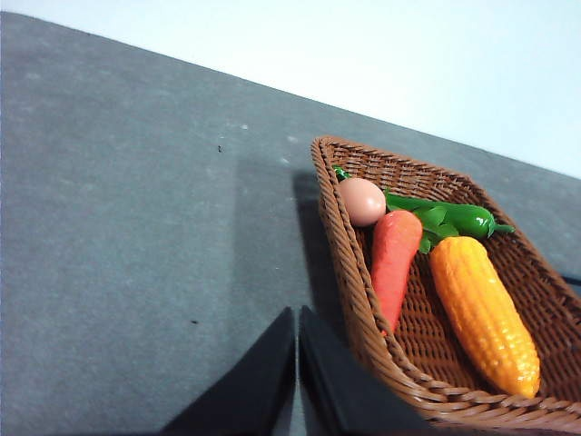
> After mirroring the image top-to-bottom, on which side of the gripper, right or left, would the red-orange carrot-like vegetable near column 396, row 263 sit?
right
> If a level laser beam moves upward across the image from its bottom, which of the green pepper near column 448, row 218 or the orange-yellow corn near column 483, row 316 does it cross first?
the orange-yellow corn
> To fix the centring error on the red-orange carrot-like vegetable near column 396, row 263, should the camera be rotated right or left?
right
